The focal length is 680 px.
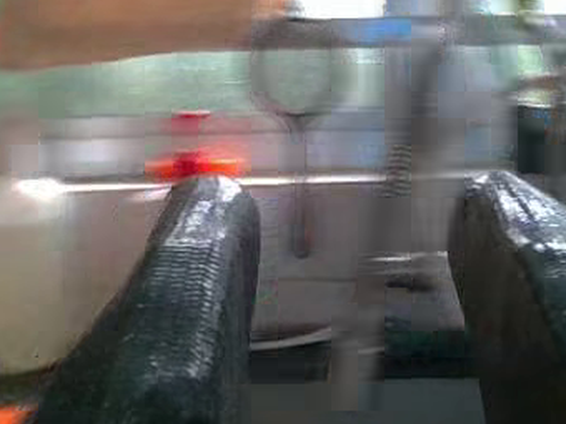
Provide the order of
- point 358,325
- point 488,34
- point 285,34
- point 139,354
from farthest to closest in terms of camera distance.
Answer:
point 285,34 > point 488,34 > point 358,325 > point 139,354

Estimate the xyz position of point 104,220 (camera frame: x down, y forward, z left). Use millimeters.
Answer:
(6, 531, 141)

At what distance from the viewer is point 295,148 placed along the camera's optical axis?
0.54 metres

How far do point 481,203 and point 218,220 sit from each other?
1.46 inches

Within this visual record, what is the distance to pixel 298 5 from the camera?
0.52m

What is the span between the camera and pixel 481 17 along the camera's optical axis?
0.46m

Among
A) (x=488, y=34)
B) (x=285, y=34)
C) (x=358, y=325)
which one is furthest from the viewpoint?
(x=285, y=34)

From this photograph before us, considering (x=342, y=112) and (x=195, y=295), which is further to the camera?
(x=342, y=112)

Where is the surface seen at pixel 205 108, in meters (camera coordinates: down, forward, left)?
(-0.095, 0.607, 0.071)

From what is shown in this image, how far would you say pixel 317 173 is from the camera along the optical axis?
0.54m

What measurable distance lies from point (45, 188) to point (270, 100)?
0.610 ft

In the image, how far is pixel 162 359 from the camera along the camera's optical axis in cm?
6.1

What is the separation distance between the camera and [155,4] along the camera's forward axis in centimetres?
51.5

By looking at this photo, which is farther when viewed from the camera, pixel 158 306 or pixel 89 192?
pixel 89 192

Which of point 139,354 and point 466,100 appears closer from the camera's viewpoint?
point 139,354

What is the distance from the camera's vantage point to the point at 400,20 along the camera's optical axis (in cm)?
52.2

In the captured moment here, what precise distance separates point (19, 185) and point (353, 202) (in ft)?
0.82

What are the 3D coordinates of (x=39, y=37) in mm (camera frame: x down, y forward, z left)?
(-135, 511, 188)

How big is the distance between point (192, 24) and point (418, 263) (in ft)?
0.83

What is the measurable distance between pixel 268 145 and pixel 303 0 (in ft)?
0.42

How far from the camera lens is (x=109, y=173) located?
1.953ft

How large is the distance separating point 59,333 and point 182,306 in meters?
0.49

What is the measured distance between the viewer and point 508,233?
0.266 feet
